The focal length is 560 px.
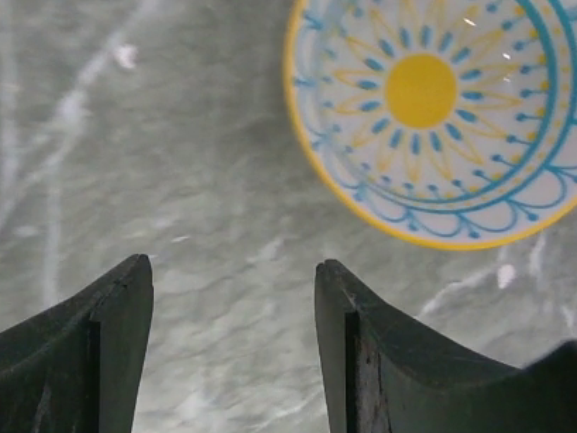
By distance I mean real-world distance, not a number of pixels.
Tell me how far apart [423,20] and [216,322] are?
15.6cm

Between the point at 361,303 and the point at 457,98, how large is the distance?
15.7 centimetres

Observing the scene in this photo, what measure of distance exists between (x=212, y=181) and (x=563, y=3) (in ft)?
0.497

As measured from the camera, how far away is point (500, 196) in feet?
0.706

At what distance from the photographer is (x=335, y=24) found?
0.700ft

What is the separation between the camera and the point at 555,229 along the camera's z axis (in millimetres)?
259

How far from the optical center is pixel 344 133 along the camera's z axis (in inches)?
9.05

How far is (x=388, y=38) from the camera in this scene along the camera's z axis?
22.9 cm

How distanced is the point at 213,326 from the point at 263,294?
0.086ft

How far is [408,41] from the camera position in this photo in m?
0.231

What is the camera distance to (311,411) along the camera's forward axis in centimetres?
25.5

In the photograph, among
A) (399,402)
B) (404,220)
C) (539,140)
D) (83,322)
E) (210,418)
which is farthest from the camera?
(210,418)

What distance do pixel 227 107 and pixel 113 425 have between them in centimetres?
15.8

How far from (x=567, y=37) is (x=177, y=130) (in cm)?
15.7

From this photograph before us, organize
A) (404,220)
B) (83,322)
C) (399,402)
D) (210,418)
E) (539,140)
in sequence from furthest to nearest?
1. (210,418)
2. (539,140)
3. (404,220)
4. (83,322)
5. (399,402)

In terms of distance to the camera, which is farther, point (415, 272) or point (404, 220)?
point (415, 272)

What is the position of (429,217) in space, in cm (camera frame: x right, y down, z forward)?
(5.1, 0.0, 20.5)

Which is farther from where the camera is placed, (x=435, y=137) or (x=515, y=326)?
(x=515, y=326)

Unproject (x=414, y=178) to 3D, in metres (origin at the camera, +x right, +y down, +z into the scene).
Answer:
(0.052, -0.016, 0.233)

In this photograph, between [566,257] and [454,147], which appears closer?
[454,147]

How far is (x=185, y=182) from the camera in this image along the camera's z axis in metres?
0.238

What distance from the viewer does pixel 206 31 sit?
233mm

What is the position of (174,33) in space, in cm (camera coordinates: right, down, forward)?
(-4.9, -7.8, 23.1)
